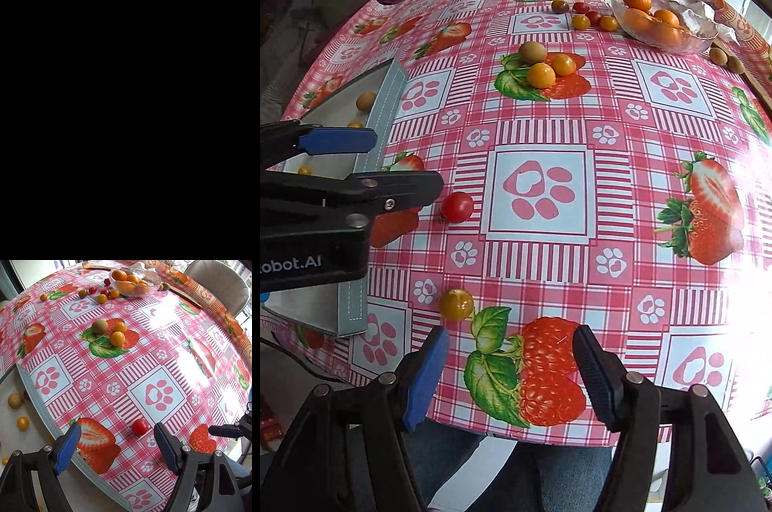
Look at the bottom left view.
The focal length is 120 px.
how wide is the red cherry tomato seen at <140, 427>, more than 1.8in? Nope.
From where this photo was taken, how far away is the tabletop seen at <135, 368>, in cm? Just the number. 17.5
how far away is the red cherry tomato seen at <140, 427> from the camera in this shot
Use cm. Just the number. 14.3
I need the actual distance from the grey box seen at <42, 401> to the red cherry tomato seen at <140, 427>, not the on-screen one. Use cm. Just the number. 14.7
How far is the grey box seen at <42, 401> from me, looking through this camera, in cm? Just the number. 15.9
